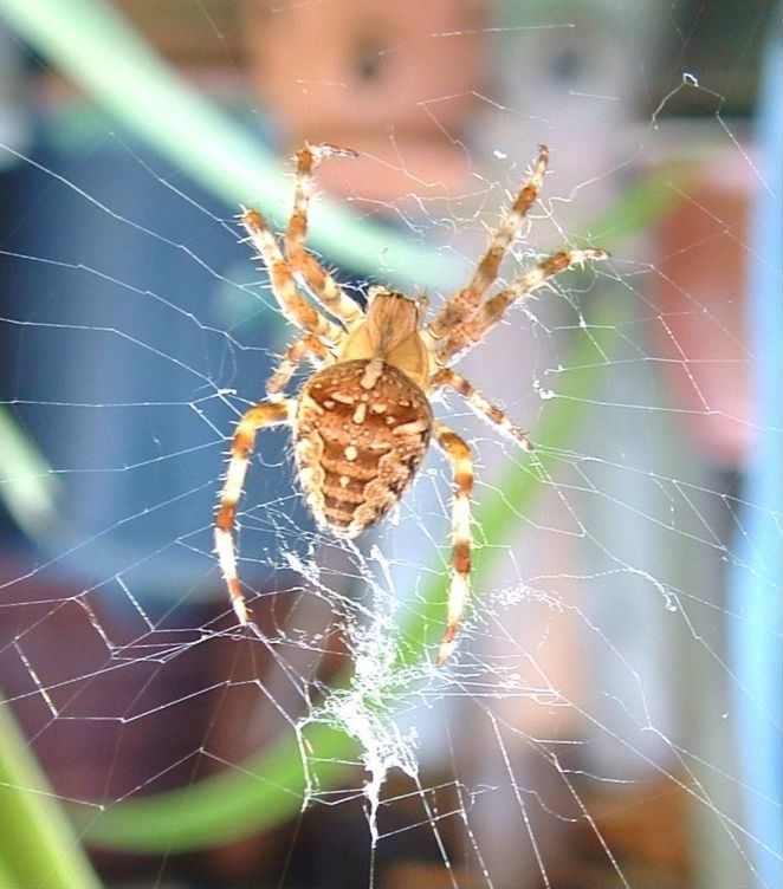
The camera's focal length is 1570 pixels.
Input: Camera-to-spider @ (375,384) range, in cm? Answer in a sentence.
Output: I'd say 10.4 cm.
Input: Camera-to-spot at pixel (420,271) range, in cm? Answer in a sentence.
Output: I'd say 14.8 cm.
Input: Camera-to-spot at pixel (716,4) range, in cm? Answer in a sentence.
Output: I'd say 15.4 cm.
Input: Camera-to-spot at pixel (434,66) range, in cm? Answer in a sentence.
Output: I'd say 15.3 cm.
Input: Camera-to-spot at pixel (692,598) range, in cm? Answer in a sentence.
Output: I'd say 15.5 cm.
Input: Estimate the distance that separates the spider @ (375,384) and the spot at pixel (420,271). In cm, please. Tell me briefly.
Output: Straight line: 4.7 cm.
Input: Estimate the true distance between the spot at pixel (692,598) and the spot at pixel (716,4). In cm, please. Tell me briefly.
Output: Estimated: 5.8 cm.
